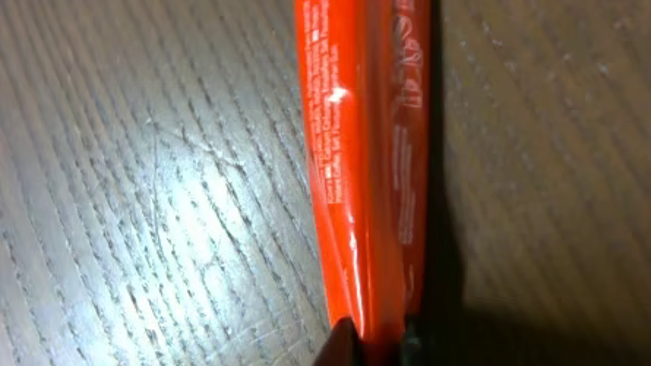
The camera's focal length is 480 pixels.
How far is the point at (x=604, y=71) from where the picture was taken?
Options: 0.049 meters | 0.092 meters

0.092 meters

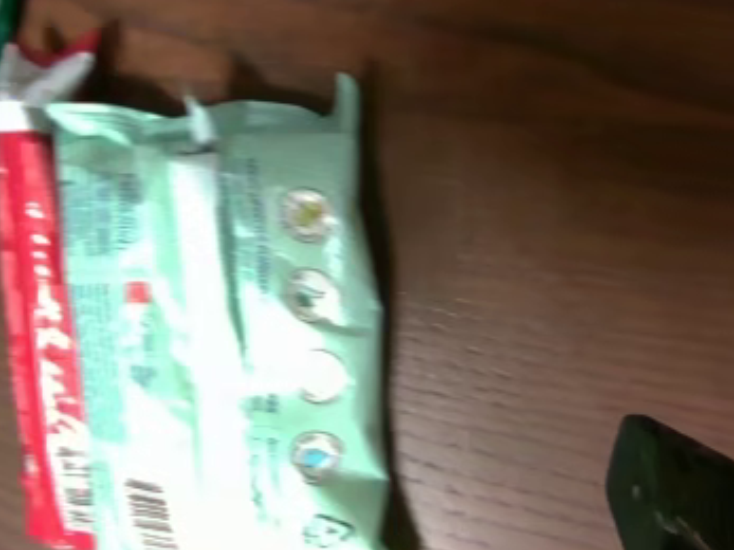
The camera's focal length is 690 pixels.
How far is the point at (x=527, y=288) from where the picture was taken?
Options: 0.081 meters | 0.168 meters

0.168 meters

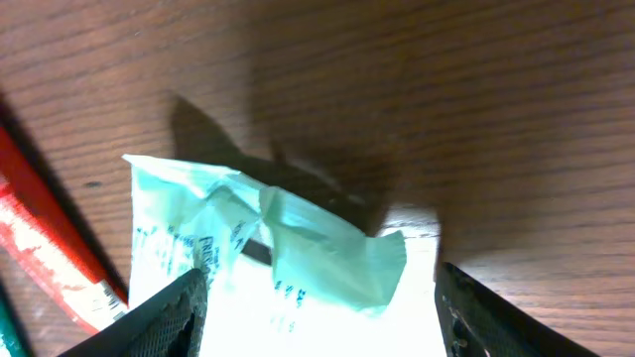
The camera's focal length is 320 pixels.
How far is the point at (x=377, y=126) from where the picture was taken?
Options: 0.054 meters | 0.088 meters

0.088 meters

